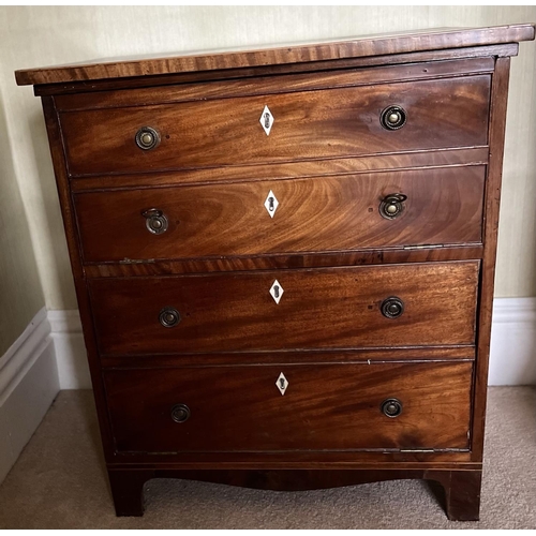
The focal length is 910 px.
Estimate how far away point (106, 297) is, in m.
1.33
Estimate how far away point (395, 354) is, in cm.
131.6
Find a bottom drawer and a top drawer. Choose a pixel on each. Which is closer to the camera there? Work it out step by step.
Bottom drawer: at (294, 410), depth ≈ 136.1 cm
Top drawer: at (285, 123), depth ≈ 121.9 cm
Comparison: 121.9 < 136.1
Answer: top drawer
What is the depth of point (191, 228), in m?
1.28
